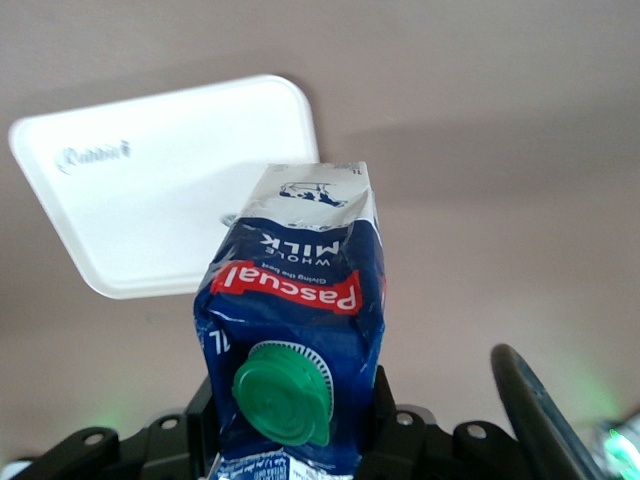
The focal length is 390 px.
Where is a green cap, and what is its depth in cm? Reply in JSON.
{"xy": [281, 390], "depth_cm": 11.2}
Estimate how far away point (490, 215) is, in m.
0.398
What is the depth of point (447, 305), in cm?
45.8
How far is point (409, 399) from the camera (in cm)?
54.3
